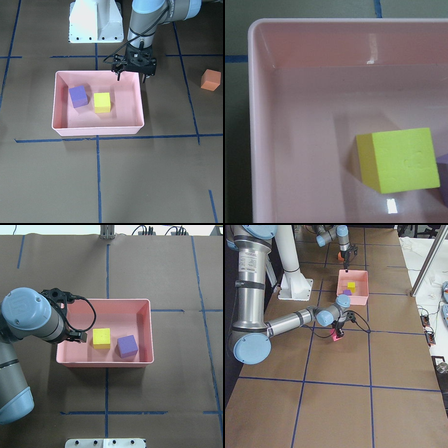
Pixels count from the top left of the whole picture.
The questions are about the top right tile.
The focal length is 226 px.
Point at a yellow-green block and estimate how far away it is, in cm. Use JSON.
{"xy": [398, 160], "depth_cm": 23.3}
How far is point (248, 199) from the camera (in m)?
0.27
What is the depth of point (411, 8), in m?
0.33
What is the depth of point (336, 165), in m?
0.28
